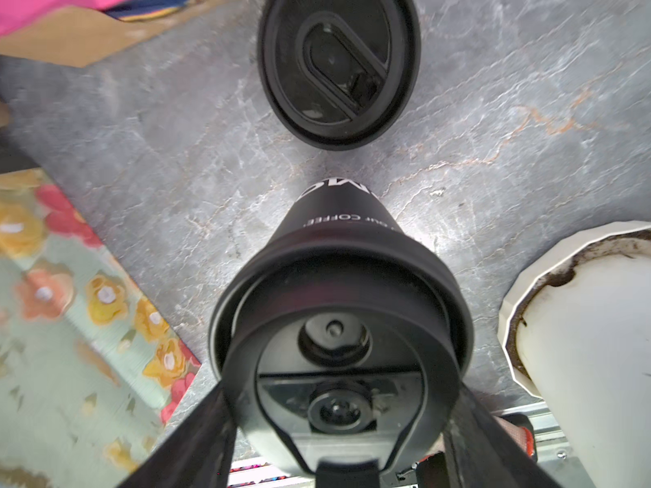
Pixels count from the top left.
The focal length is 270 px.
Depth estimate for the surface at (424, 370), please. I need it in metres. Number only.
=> 0.073
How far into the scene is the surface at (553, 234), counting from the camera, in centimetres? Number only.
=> 20.3
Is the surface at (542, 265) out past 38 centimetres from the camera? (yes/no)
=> no
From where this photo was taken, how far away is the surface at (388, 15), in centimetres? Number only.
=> 12.2
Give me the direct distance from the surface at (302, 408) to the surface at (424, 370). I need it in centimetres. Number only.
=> 3.7
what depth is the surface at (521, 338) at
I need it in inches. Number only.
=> 9.0
